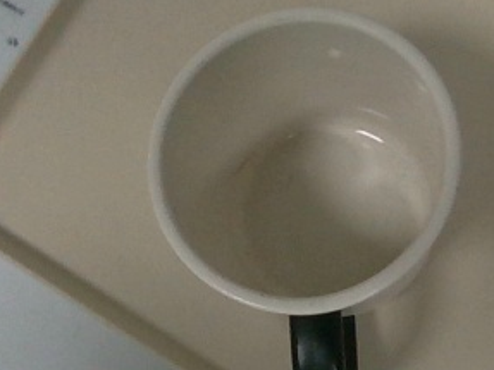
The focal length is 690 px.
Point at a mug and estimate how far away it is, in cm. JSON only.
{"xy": [305, 138], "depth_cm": 30.3}
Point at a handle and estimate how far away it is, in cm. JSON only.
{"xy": [324, 338], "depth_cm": 21.2}
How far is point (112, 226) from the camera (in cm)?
30.9
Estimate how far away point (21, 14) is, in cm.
33.9
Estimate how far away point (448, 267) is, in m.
0.283
